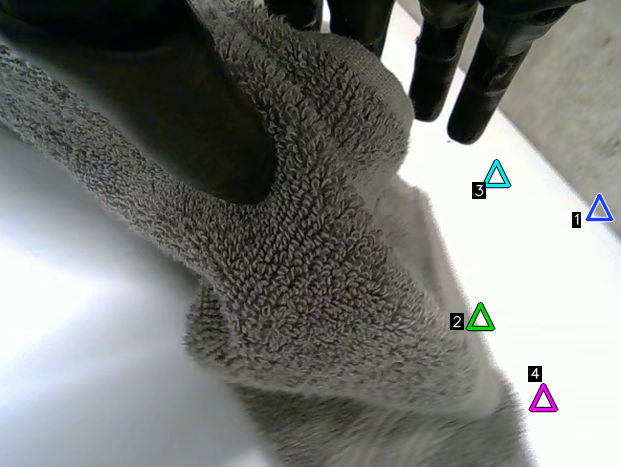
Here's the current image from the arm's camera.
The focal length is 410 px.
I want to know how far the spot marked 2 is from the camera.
357 mm

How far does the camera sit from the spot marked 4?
334 mm

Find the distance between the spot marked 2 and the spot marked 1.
361 mm

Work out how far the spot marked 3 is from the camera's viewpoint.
516 mm

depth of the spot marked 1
582 mm

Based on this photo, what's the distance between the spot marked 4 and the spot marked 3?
279 mm

